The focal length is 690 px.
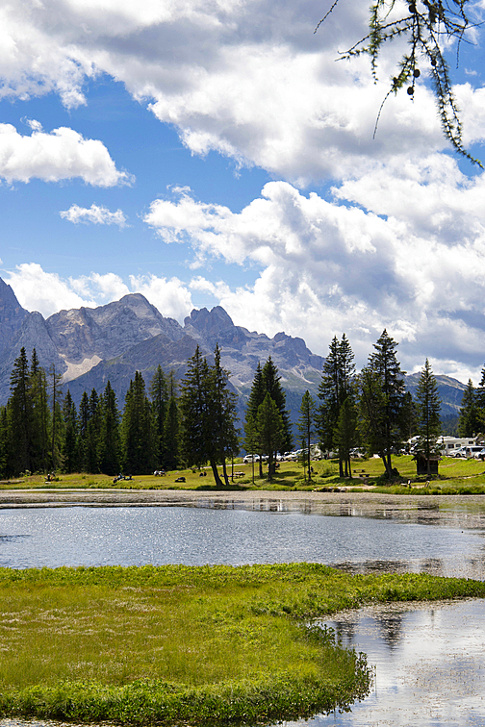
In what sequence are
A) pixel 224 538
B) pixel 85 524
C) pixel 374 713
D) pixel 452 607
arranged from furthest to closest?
1. pixel 85 524
2. pixel 224 538
3. pixel 452 607
4. pixel 374 713

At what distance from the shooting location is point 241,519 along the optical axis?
192 ft

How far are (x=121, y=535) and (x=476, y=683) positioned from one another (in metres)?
35.4

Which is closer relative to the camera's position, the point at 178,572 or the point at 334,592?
the point at 334,592

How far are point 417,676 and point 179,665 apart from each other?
5154 mm

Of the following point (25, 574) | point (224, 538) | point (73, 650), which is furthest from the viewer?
point (224, 538)

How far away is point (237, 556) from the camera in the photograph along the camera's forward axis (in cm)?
3595

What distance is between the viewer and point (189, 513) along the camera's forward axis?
215 ft

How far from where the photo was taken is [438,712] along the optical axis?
12319 mm

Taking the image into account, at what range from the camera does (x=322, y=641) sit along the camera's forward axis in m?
17.3

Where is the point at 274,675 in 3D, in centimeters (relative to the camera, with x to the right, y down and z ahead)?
(67, 650, 1401)

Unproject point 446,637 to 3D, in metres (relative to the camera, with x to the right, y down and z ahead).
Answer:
(5.52, 7.41, 18.27)

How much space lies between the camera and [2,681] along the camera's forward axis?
13.6m

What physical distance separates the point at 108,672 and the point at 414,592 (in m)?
13.6

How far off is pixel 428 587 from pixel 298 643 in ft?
32.6

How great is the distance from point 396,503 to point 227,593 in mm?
53447

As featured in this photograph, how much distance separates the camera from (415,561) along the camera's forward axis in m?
33.1

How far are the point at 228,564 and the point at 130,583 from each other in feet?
26.1

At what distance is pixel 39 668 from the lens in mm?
14306

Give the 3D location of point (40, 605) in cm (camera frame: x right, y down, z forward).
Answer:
(-634, 764, 2143)

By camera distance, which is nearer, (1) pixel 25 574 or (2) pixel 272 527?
(1) pixel 25 574

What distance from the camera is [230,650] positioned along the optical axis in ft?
53.2

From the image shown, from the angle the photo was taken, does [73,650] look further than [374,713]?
Yes
